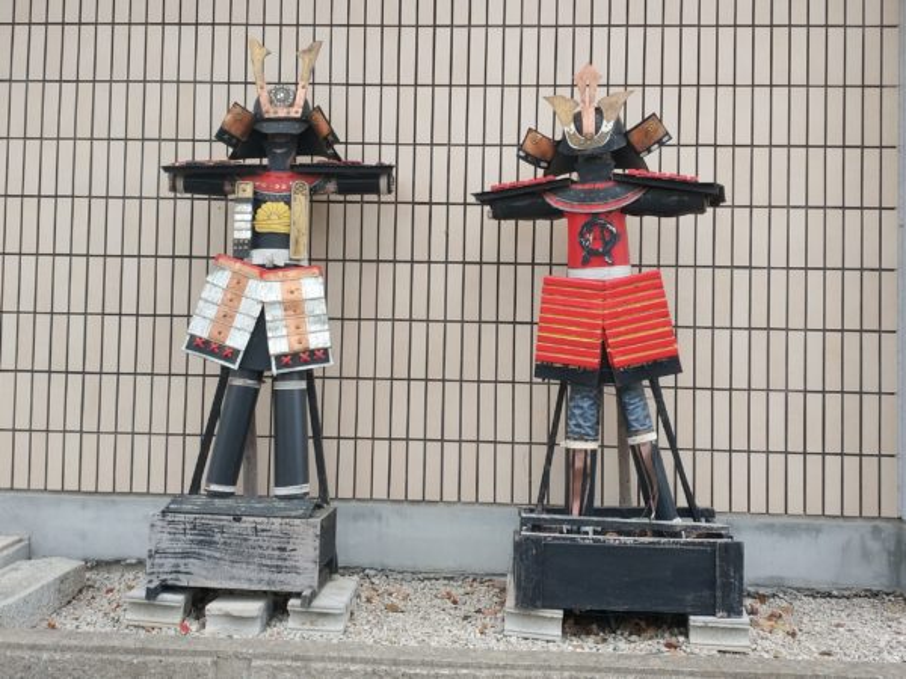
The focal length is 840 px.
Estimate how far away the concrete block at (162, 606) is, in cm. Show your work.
Edges: (124, 600), (190, 608)
Physical size: about 22.9 cm
Size in pixels = sqrt((190 - 124)^2 + (608 - 600)^2) = 66 px
Distance = focal length * physical size / size in pixels = 840 * 22.9 / 66 = 291.5 cm
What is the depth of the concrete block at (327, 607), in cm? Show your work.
Edges: (287, 604), (353, 604)
Physical size: about 22.9 cm
Size in pixels = 353 - 287 = 66 px
Distance = focal length * physical size / size in pixels = 840 * 22.9 / 66 = 291.5 cm
